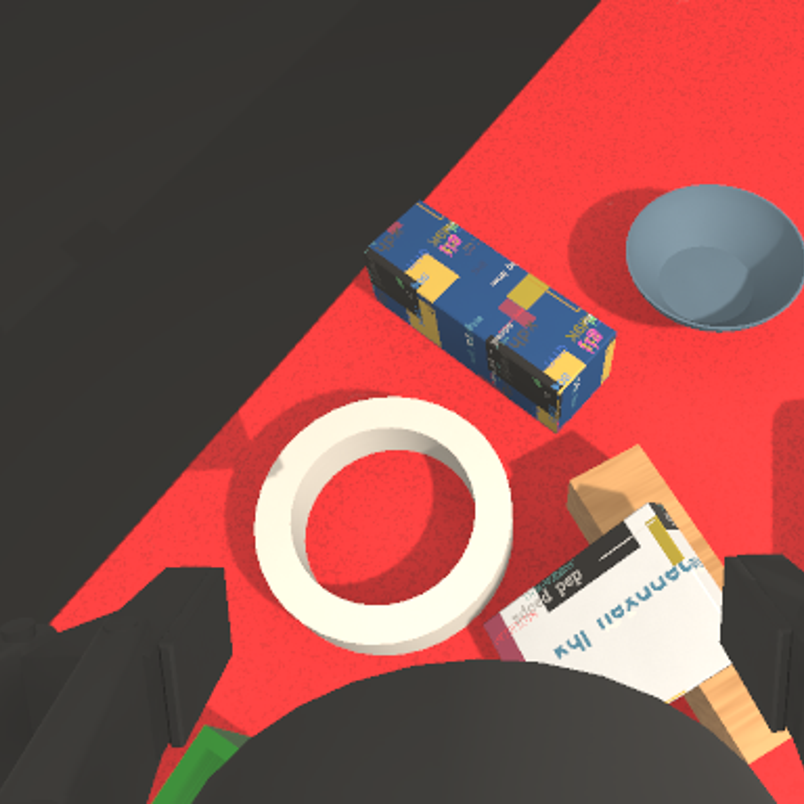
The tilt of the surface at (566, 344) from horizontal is 0 deg.
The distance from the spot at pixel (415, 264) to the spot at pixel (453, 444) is 8.5 cm.
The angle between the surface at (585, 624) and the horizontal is 33 deg.
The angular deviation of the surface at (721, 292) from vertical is 90 deg.
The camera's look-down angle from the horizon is 62 deg.
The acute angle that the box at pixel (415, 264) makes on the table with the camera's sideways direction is 44 deg.
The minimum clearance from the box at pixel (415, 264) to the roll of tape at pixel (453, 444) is 2.8 cm.
